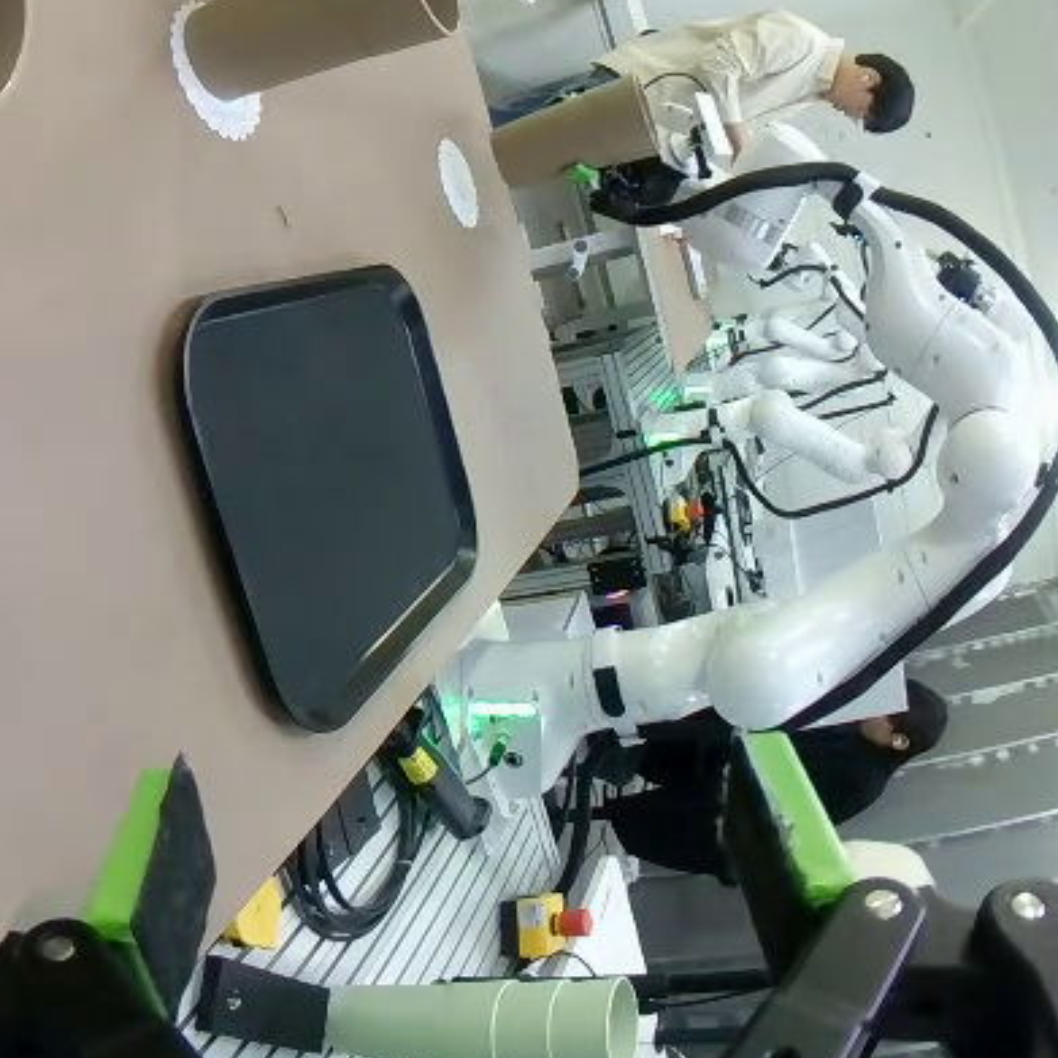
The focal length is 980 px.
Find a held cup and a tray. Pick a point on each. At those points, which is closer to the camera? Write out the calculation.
Held cup: at (577, 131), depth ≈ 97.7 cm
Tray: at (323, 480), depth ≈ 62.7 cm
Compare the depths: 62.7 < 97.7
Closer: tray
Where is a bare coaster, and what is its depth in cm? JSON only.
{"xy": [458, 188], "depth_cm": 99.3}
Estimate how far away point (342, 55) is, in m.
0.561
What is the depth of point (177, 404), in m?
0.502
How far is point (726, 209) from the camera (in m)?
1.047
